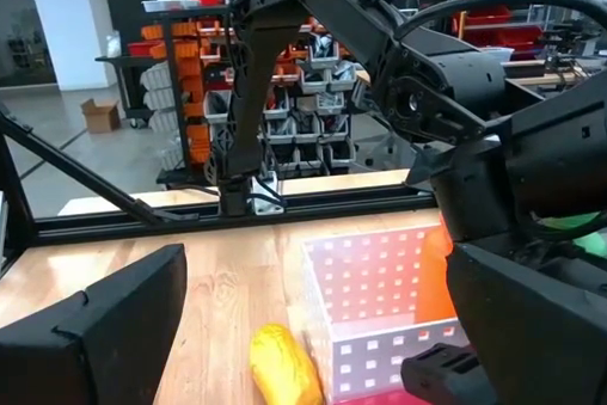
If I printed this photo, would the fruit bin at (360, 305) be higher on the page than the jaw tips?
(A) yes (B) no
B
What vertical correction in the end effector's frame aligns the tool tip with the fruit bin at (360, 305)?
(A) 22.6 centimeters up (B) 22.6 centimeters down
B
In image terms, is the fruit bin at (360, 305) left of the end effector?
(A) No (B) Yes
A
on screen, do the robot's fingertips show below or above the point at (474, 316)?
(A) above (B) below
A
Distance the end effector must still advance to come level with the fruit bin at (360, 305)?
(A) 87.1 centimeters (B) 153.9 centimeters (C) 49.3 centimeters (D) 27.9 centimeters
D
